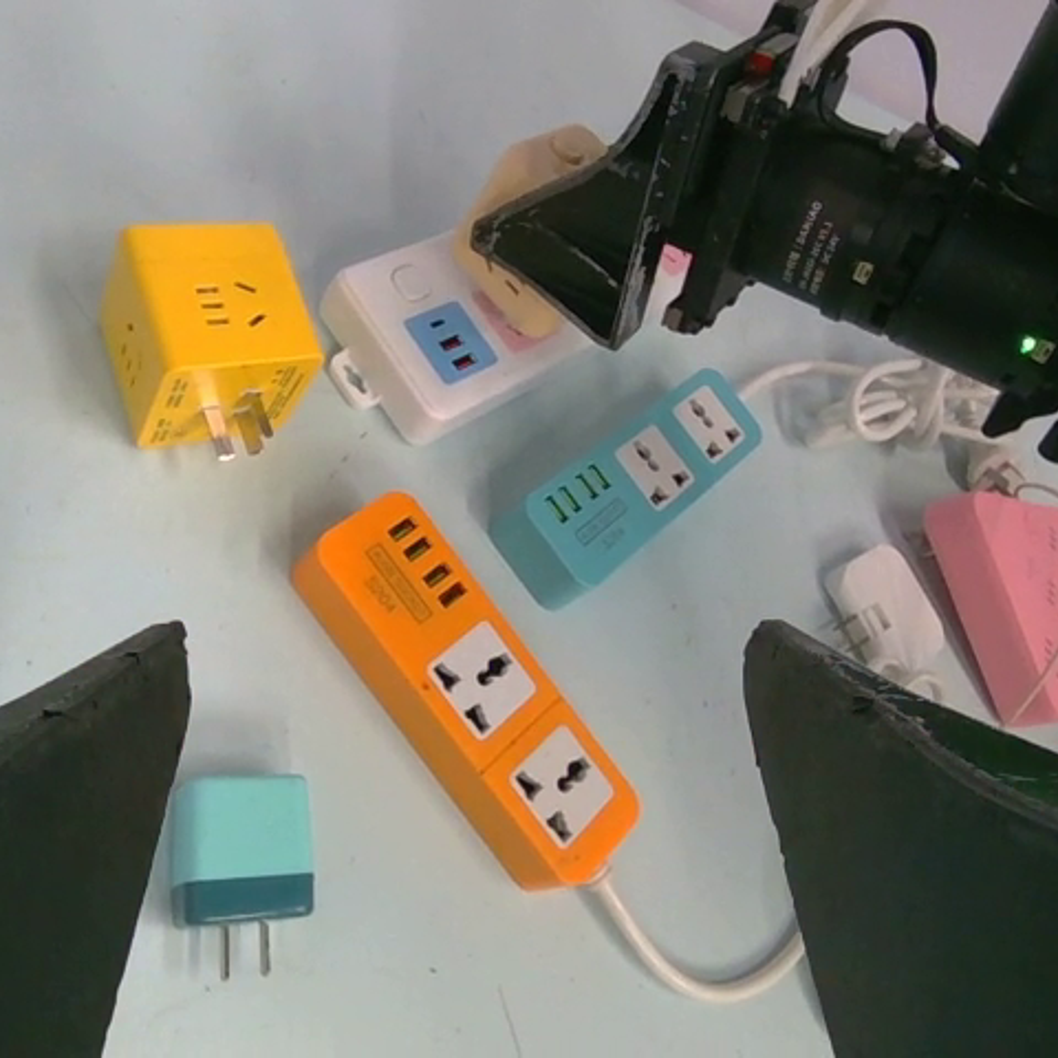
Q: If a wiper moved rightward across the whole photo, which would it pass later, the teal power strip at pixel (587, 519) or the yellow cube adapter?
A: the teal power strip
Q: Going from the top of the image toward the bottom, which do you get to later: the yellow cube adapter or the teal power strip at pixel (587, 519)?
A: the teal power strip
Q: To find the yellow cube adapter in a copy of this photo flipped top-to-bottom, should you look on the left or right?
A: left
